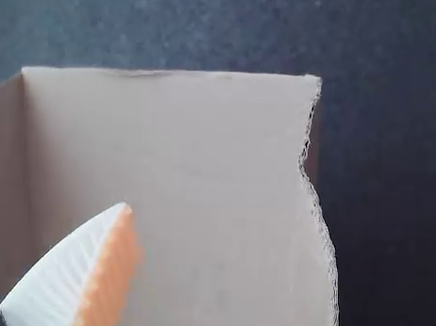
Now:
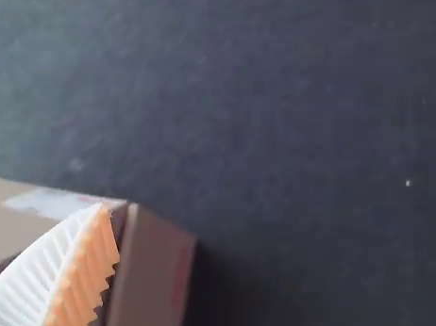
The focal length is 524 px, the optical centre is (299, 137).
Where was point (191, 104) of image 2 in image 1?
[424, 206]
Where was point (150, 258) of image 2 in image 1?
out of view
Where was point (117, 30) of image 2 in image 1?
[315, 27]
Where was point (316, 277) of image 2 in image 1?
out of view
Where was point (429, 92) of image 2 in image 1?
out of view
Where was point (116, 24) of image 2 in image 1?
[314, 16]
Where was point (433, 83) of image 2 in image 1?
out of view
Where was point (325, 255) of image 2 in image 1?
out of view
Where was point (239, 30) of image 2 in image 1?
out of view
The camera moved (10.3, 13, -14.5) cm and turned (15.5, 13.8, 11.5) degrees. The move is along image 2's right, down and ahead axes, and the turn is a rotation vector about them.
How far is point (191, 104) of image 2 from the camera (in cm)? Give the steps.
Match in image 1: (424, 206)
Lens distortion: small
Corrected for the turn = (424, 206) rotated by (-15.5, -13.8, -11.5) degrees = (326, 339)
Disparity in y = 339 - 104 = 235 px
Pixels from centre = 339 - 137 = 202 px
Depth = (focal length · move down - pixels from centre · move ahead) / disparity = (524 · 13 - 202 · (-14.5)) / 235 = (6812 - (-2929)) / 235 = 9741 / 235 = 41.5 cm
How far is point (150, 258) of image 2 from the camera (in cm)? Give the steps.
Match in image 1: out of view, so can't triangulate
Depth ≈ 29.4 cm
